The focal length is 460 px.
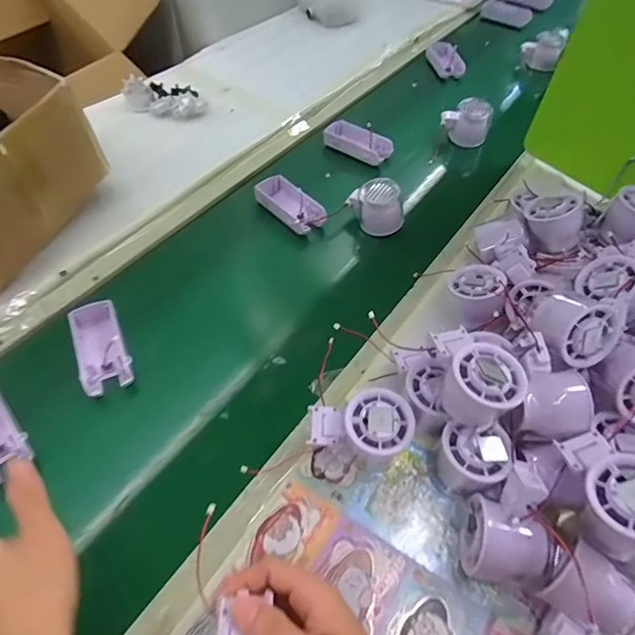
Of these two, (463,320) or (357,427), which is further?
(463,320)

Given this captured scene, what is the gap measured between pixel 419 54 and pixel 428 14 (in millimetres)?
193

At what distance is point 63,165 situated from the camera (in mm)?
562

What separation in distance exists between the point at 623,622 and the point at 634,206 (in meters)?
0.383

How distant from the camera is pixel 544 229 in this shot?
0.503 m

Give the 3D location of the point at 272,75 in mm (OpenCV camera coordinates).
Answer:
(-85, -458, 870)

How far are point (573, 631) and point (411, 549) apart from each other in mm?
119

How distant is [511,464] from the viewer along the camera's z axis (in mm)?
364

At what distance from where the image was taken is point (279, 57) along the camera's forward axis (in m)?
0.892

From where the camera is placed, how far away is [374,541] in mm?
382

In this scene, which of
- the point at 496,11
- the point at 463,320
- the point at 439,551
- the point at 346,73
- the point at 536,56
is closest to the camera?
the point at 439,551

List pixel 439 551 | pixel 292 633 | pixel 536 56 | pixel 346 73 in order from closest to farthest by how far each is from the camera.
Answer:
pixel 292 633 < pixel 439 551 < pixel 346 73 < pixel 536 56

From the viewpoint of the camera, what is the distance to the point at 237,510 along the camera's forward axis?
0.400 meters

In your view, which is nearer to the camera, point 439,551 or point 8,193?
point 439,551

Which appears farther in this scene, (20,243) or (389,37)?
(389,37)

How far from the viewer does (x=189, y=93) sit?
2.541ft

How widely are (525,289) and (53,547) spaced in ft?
1.491

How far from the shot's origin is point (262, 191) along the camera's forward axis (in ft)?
2.122

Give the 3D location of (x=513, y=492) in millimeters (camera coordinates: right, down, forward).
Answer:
(149, 132, 348)

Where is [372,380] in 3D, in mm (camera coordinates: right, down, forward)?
(56, 64, 467)

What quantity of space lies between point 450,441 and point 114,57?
93.3 cm

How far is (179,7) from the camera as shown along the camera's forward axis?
0.911 meters

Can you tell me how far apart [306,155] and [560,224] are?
0.407 meters
